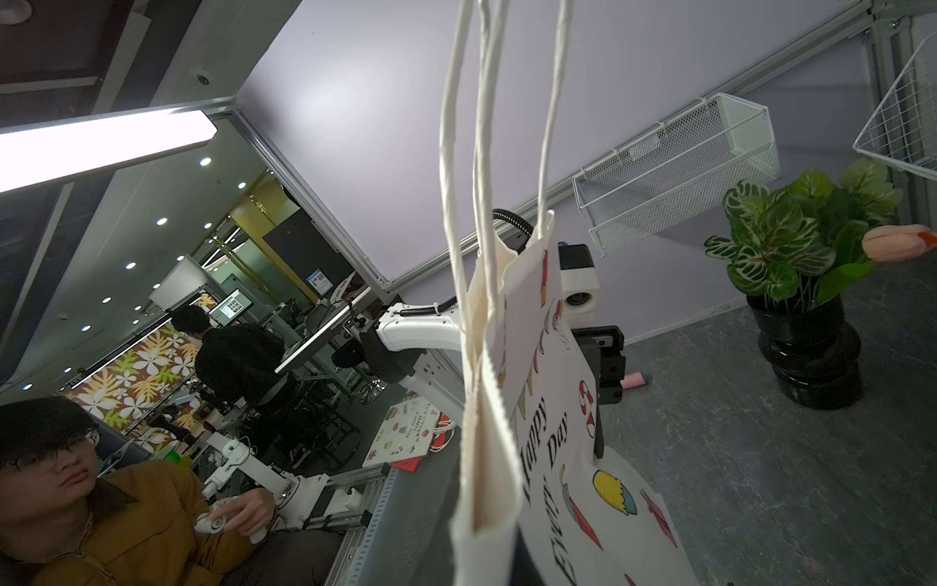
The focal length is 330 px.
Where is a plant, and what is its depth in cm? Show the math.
Location: (795, 257)
Endpoints: (796, 179), (817, 305)
Size in the image = √((817 − 796)² + (305 − 179)²) = 128 px
True size ≈ 14.7 cm
Distance = focal length × true size ÷ size in the image = 330 × 14.7 ÷ 128 = 37.9 cm
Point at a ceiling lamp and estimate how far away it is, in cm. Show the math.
Location: (157, 137)
Endpoints: (100, 117), (109, 169)
Size in the image = √((109 − 100)² + (169 − 117)²) = 53 px
True size ≈ 8.3 cm
Distance = focal length × true size ÷ size in the image = 330 × 8.3 ÷ 53 = 51.7 cm
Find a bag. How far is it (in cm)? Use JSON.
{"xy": [590, 517], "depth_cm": 8.4}
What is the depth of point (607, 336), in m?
0.281
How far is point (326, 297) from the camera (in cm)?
101.1
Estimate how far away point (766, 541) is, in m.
0.413
